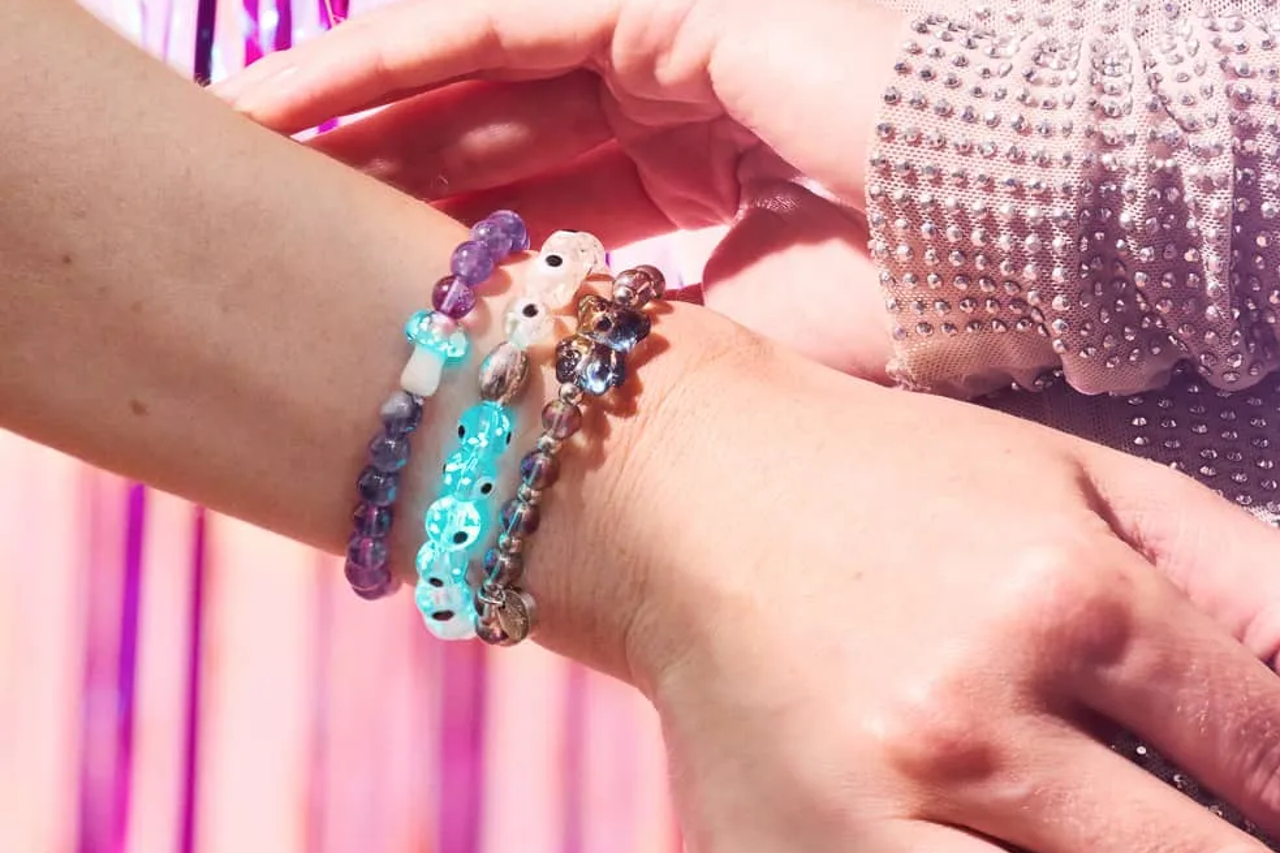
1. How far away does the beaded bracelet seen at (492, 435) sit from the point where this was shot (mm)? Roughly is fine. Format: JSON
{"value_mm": 335}
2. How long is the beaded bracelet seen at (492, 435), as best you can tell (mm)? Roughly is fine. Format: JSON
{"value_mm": 63}
